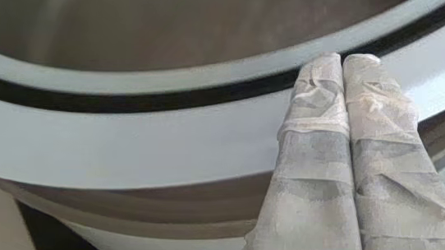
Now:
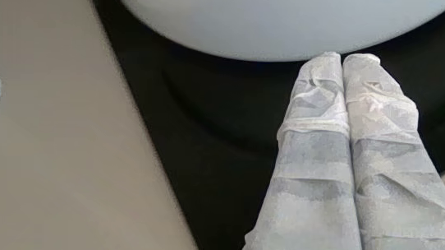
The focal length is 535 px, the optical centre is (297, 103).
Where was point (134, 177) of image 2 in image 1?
out of view
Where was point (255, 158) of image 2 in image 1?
out of view
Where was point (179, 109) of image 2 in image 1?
out of view
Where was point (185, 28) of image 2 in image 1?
out of view
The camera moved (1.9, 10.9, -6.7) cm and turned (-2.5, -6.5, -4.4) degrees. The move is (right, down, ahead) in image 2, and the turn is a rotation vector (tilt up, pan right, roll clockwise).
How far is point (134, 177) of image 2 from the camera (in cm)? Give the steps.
Match in image 1: out of view, so can't triangulate
Estimated depth ≈ 32.9 cm
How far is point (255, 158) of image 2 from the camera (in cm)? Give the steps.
Match in image 1: out of view, so can't triangulate
Estimated depth ≈ 32.1 cm
